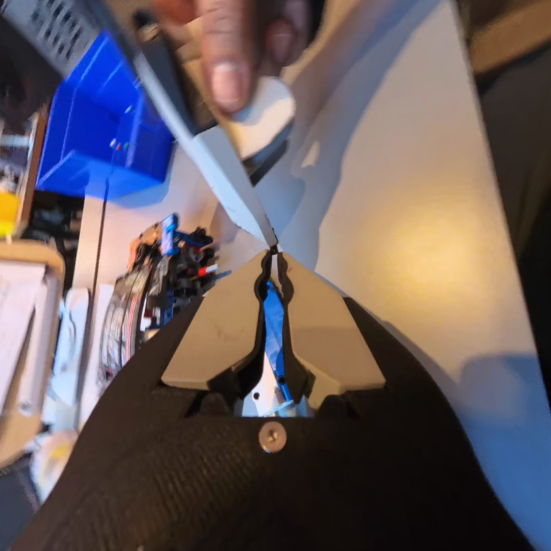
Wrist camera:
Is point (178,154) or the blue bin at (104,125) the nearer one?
point (178,154)
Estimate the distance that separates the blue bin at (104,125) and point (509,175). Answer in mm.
651 mm
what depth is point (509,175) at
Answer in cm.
11.6 cm
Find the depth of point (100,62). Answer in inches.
14.7 in
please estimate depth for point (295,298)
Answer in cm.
9.5 cm
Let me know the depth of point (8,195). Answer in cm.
138.0 cm
